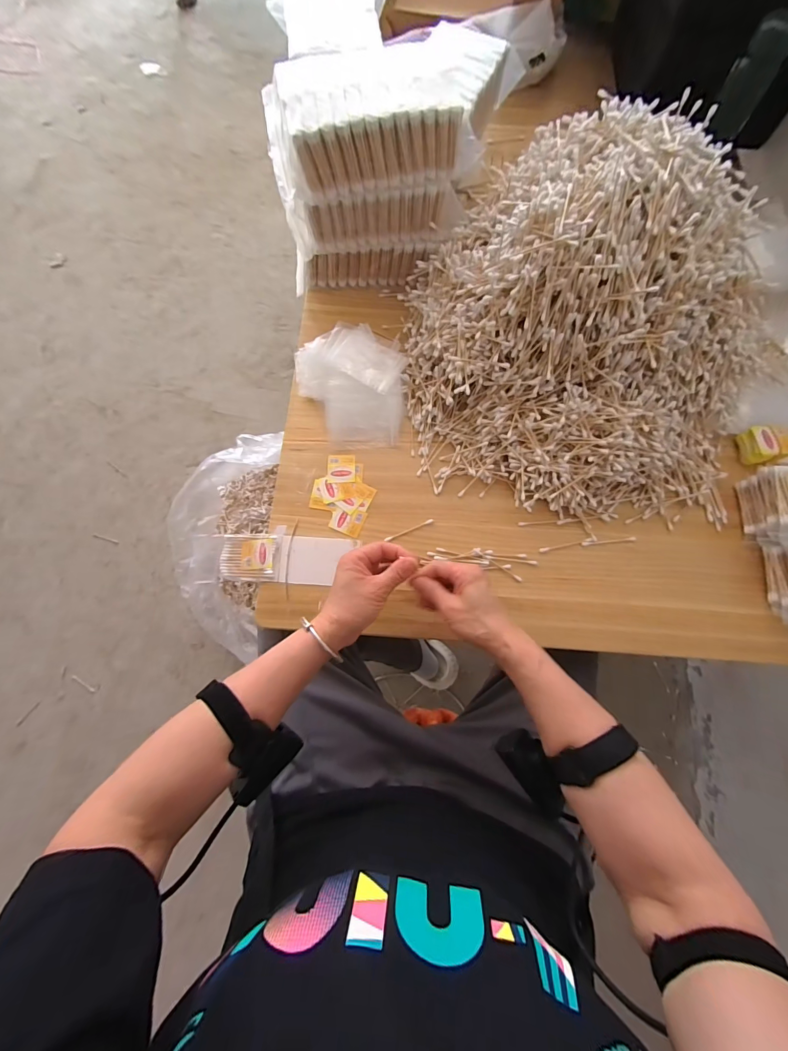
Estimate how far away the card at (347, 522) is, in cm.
50.3
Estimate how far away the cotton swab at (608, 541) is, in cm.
48.1
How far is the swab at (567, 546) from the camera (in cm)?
48.2
